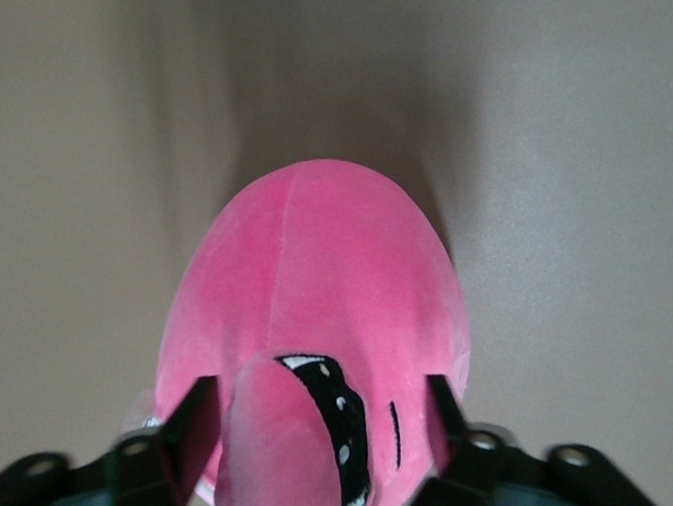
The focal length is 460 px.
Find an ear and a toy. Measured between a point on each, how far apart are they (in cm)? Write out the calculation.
Ear: at (277, 461), depth ~ 11.4 cm
Toy: at (319, 301), depth ~ 16.7 cm
Gap in the image plane ~ 3.3 cm
Depth gap = 16.7 - 11.4 = 5.3 cm
Total distance = sqrt(gap in the image plane**2 + depth gap**2) = sqrt(3.3**2 + 5.3**2) = 6.2 cm
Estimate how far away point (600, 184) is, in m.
0.254
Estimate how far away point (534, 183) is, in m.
0.262
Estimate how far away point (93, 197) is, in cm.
32.4
